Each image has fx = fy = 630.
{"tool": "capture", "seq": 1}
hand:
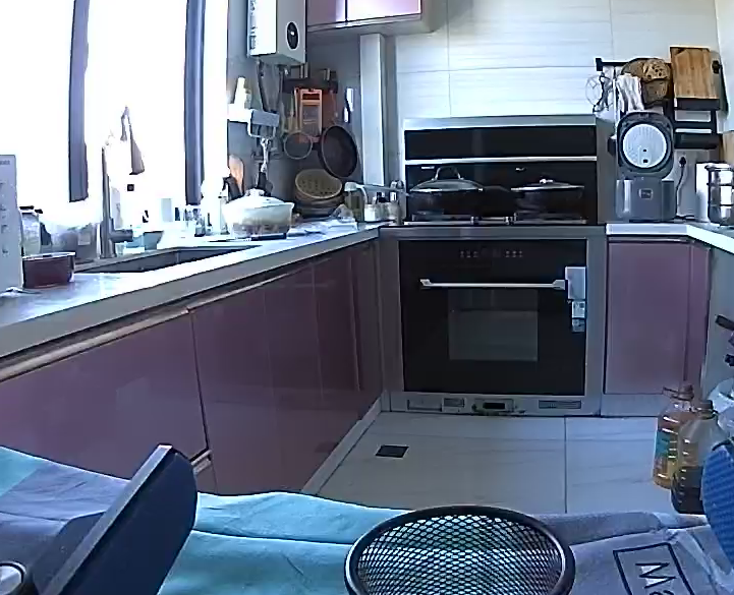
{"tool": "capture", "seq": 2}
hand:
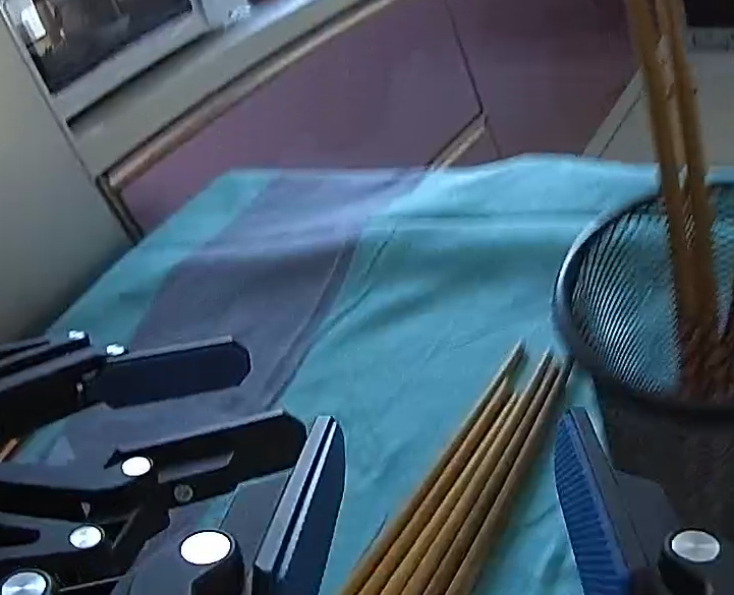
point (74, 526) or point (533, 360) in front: Point (74, 526).
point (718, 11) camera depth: 1.86 metres.
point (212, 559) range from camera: 0.08 metres.
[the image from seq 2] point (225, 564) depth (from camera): 0.08 metres.
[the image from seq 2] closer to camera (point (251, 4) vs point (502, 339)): Point (502, 339).
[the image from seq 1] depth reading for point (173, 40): 2.25 metres.
